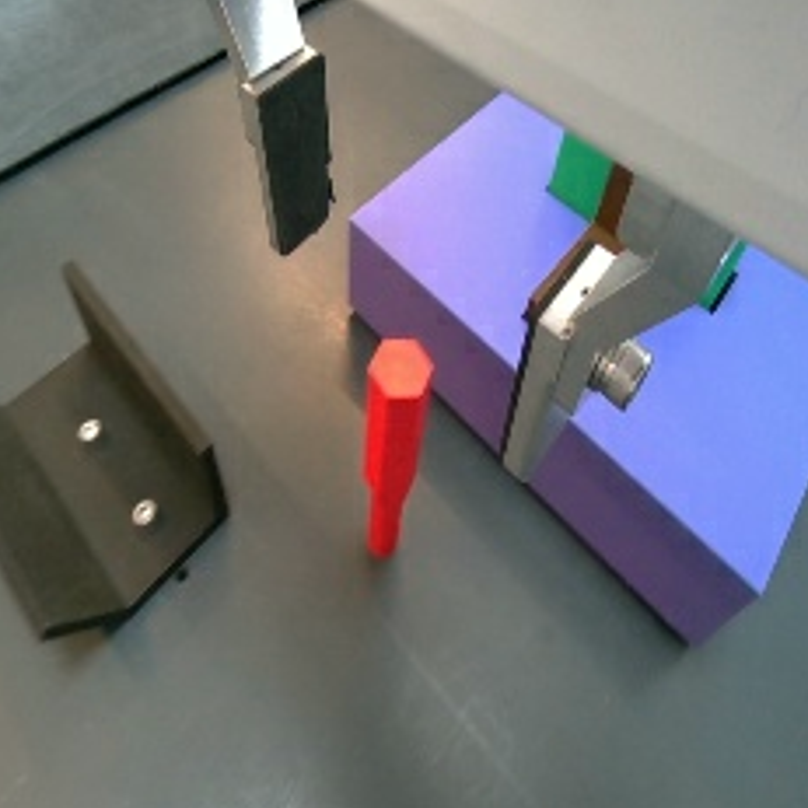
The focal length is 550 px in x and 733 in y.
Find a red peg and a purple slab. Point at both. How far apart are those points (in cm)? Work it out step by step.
Red peg: at (400, 372), depth ≈ 19.0 cm
Purple slab: at (694, 494), depth ≈ 22.8 cm
Gap in the image plane ≈ 13.1 cm
Depth gap = 22.8 - 19.0 = 3.8 cm
Straight-line distance = √(gap in the image plane² + depth gap²) = √(13.1² + 3.8²) = 13.6 cm
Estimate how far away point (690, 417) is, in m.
0.246
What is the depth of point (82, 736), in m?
0.226
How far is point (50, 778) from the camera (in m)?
0.219
